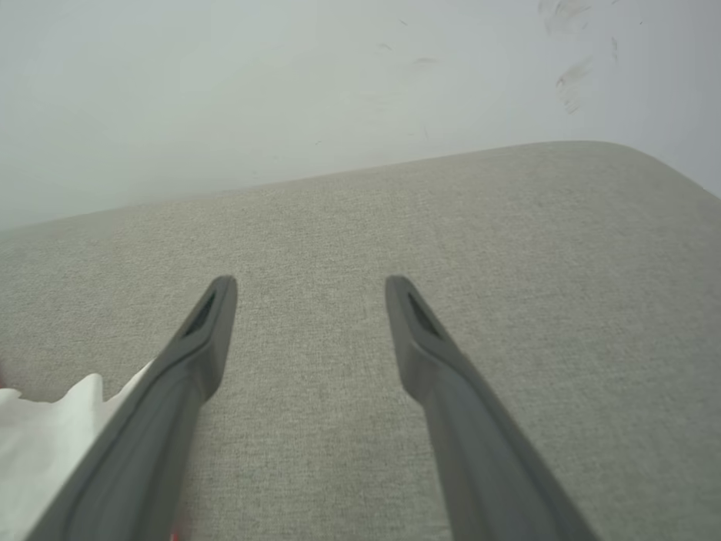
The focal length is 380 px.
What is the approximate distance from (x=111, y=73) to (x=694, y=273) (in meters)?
0.659

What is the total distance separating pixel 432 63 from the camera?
1.702ft

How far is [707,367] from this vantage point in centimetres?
22.0

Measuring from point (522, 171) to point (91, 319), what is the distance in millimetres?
410

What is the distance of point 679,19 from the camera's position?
51.7 centimetres

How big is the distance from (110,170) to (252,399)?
1.769 feet

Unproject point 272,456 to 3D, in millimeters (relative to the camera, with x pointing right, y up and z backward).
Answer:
(-45, -96, -189)

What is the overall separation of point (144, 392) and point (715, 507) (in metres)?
0.232

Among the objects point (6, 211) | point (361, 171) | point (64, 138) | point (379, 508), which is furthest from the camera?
point (6, 211)

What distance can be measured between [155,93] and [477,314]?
0.521 m

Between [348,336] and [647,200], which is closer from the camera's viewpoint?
[348,336]

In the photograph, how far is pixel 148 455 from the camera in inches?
2.29

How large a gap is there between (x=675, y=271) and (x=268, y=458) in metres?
0.287

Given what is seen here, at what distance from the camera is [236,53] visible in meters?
0.478

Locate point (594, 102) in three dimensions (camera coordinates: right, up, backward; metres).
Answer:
(0.335, 0.243, -0.578)

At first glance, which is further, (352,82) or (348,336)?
(352,82)

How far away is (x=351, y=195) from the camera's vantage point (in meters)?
0.382

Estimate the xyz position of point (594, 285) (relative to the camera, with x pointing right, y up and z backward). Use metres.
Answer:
(0.152, -0.009, -0.266)

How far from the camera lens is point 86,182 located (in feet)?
1.840

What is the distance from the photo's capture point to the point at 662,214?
32.5cm

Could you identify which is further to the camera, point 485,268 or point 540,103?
point 540,103

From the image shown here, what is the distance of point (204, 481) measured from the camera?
180mm

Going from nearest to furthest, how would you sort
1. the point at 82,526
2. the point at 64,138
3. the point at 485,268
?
the point at 82,526
the point at 485,268
the point at 64,138
